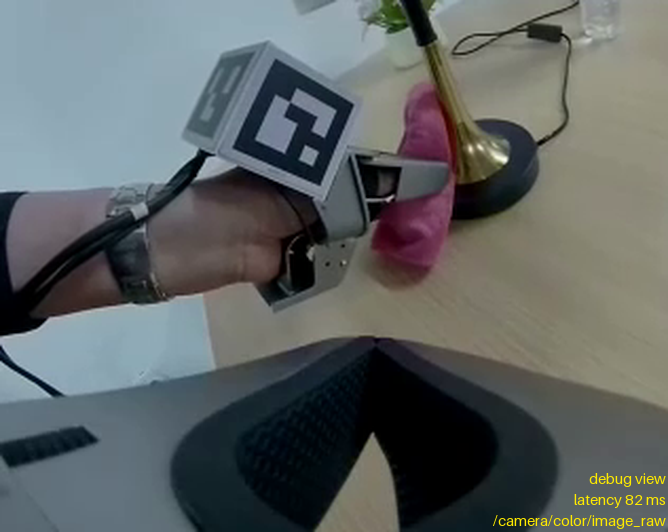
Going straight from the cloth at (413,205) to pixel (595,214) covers 151 mm.
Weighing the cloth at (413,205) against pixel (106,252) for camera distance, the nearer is pixel (106,252).
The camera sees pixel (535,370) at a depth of 178 mm.
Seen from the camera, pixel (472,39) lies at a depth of 494 mm.
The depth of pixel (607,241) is 186 mm.
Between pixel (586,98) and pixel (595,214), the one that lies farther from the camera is pixel (586,98).
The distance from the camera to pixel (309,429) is 88 mm.
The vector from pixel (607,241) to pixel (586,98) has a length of 211 mm.
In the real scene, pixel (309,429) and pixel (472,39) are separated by 705 mm, point to point.
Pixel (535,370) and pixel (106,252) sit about 261 mm from each other.
